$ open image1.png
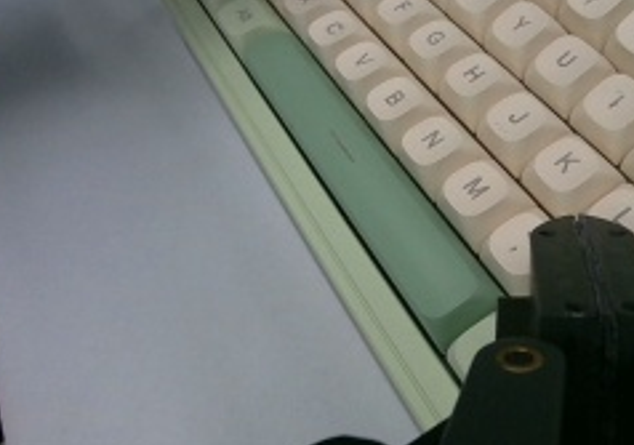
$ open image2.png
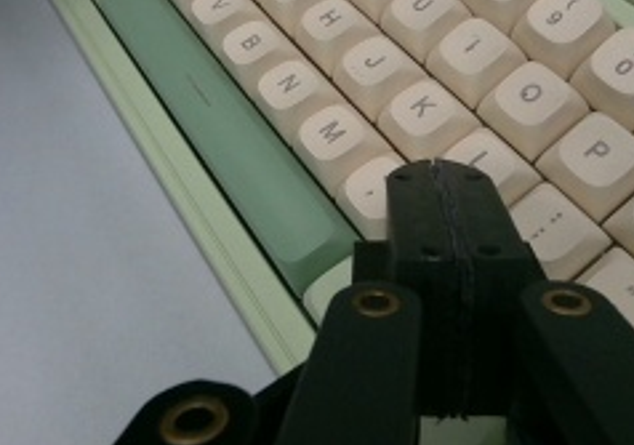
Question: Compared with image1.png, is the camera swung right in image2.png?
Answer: Yes.

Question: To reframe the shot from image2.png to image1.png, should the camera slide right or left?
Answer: Left.

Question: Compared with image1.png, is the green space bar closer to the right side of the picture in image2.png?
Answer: No.

